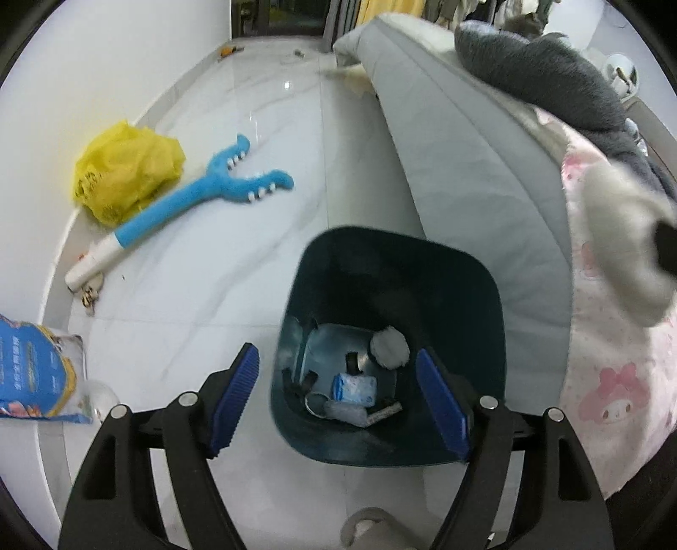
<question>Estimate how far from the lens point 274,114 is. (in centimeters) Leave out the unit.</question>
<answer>80.2</answer>
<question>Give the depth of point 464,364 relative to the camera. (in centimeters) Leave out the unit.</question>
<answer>28.5</answer>
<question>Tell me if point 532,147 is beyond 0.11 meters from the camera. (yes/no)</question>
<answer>yes</answer>
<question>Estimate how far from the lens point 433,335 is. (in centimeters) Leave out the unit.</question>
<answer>37.8</answer>
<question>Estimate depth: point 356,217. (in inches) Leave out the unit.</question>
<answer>24.7</answer>
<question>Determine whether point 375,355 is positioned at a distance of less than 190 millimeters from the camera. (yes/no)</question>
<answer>no</answer>
